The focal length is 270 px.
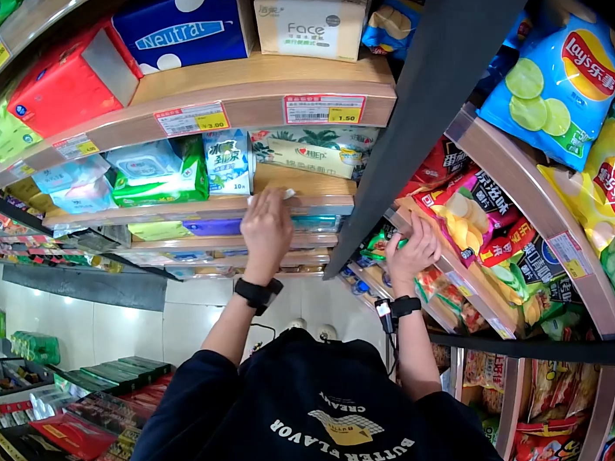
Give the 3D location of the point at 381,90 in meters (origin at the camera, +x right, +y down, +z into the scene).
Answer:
(0.065, -0.123, 0.208)

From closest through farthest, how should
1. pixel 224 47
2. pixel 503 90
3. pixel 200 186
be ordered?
1. pixel 503 90
2. pixel 224 47
3. pixel 200 186

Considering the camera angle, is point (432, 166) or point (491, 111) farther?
point (432, 166)

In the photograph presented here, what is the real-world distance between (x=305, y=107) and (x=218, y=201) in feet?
0.957

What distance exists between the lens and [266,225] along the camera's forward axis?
0.378 meters

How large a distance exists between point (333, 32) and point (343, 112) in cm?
8.1

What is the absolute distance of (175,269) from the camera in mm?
1142

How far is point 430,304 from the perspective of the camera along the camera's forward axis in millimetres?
614

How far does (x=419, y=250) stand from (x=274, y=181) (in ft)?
0.919

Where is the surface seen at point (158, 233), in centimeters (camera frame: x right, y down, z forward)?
(-38.8, 0.4, 62.4)

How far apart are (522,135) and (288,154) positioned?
0.336 meters

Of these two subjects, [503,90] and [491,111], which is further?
[491,111]

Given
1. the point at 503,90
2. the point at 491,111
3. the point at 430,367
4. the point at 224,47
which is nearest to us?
the point at 503,90

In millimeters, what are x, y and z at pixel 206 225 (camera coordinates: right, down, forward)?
(-242, -14, 618)

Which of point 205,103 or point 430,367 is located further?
point 430,367

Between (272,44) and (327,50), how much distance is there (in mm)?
56

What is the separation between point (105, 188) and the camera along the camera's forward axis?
39.3cm

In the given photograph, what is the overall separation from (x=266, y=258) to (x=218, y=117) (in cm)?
22.2

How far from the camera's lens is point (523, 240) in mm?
314

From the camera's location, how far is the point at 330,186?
46.4 centimetres

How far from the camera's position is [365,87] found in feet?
0.684

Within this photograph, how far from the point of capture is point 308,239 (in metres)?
0.704

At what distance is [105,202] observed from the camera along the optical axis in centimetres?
40.4
